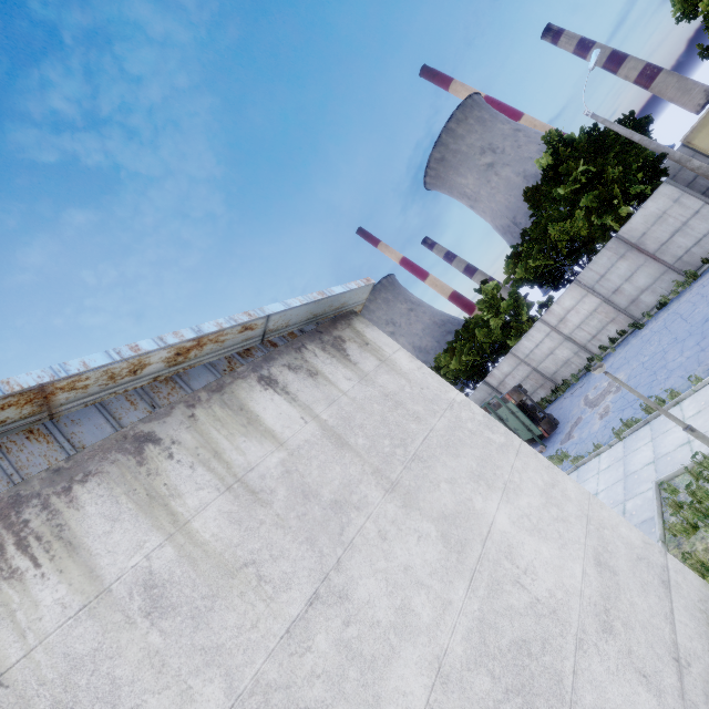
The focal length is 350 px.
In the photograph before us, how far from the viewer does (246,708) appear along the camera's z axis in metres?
2.80

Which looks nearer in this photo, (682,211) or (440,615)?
(440,615)

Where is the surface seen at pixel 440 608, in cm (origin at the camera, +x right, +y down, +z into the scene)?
(93, 276, 384)

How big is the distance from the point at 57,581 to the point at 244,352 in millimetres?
3219

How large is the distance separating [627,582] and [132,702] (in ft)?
19.7

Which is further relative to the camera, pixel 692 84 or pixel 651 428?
pixel 692 84

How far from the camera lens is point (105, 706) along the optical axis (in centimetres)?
255

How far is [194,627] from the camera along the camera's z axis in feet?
9.90

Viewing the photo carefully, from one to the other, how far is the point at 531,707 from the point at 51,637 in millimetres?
4340

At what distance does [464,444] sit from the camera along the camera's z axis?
5738mm

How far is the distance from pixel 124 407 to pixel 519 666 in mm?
5172

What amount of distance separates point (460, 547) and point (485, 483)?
1.20 metres

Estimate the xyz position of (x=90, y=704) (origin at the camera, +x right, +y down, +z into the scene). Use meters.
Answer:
(-1.89, 2.50, 2.53)

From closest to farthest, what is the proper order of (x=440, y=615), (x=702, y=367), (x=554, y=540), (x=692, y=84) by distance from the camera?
(x=440, y=615), (x=554, y=540), (x=702, y=367), (x=692, y=84)

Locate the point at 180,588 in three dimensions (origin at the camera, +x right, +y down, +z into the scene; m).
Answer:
(-1.56, 2.09, 3.16)

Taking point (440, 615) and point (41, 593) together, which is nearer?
point (41, 593)

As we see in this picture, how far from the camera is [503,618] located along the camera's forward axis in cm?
401

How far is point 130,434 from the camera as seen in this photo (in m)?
3.94

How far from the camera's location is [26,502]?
10.5 ft

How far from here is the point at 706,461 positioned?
773 centimetres

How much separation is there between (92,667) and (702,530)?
31.4 feet

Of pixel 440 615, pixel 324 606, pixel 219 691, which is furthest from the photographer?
pixel 440 615

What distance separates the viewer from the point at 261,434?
4535 millimetres
